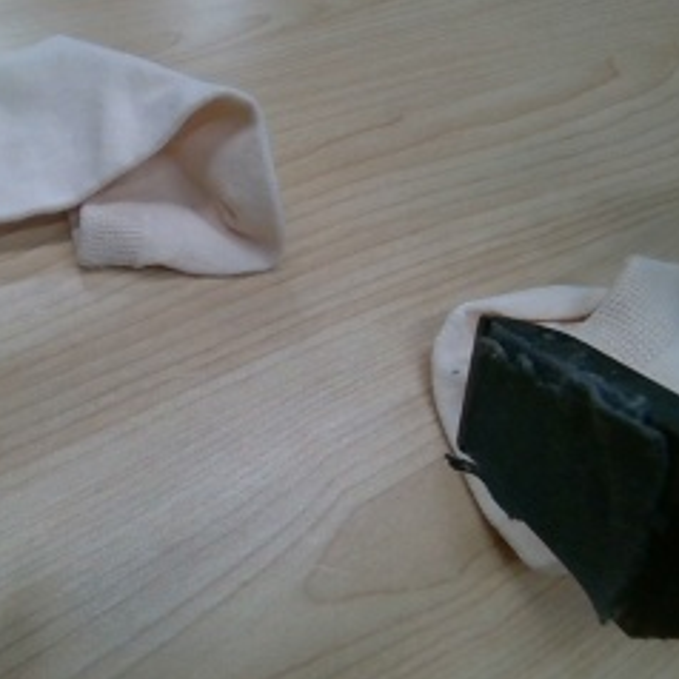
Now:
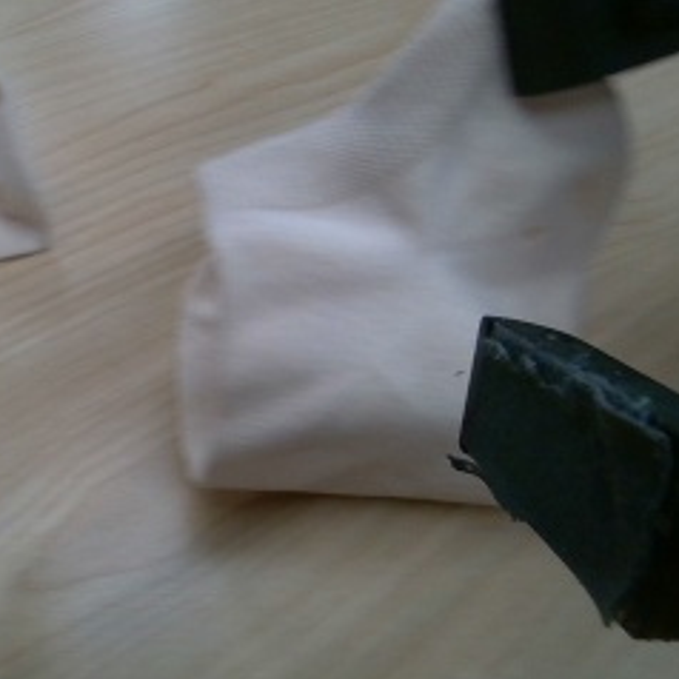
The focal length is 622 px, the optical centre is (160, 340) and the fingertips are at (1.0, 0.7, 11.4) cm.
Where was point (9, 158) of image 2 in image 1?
[255, 179]
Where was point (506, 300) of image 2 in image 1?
out of view
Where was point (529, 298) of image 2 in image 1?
out of view
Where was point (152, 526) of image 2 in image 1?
[423, 546]
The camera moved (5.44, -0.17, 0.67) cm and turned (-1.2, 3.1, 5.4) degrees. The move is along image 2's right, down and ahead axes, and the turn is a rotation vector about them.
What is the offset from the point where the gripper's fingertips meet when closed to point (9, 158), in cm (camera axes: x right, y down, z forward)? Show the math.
Match in image 1: (255, 179)
Lens distortion: small
Corrected for the turn = (255, 179) rotated by (1.2, -3.1, -5.4) degrees = (205, 159)
Disparity in x = 205 - 9 = 196 px
Pixels from centre = 205 - 160 = 45 px
Depth = (focal length * move right - pixels from centre * move ahead) / disparity = (622 * 5.44 - 45 * 0.67) / 196 = (3383.68 - 30.15) / 196 = 3353.53 / 196 = 17.1 cm
Right of the camera = (x - centre x) * depth / focal length = (9 - 160) * 17.1 / 622 = -4.2 cm
Down from the camera = (y - centre y) * depth / focal length = (158 - 340) * 17.1 / 622 = -5.0 cm
Offset = (right, down, depth) - fingertips = (-4.2, -5.0, 17.1) - (1.0, 0.7, 11.4) = (-5.2, -5.7, 5.7) cm
Is that point where the fingertips would close? no
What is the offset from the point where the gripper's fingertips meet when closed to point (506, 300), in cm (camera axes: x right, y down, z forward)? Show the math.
Match in image 1: out of view, so can't triangulate
Depth ~ 10.5 cm
Right of the camera = (x - centre x) * depth / focal length = (506 - 160) * 10.5 / 622 = 5.8 cm
Down from the camera = (y - centre y) * depth / focal length = (300 - 340) * 10.5 / 622 = -0.7 cm
Offset = (right, down, depth) - fingertips = (5.8, -0.7, 10.5) - (1.0, 0.7, 11.4) = (4.8, -1.4, -0.9) cm
Is that point where the fingertips would close? maybe
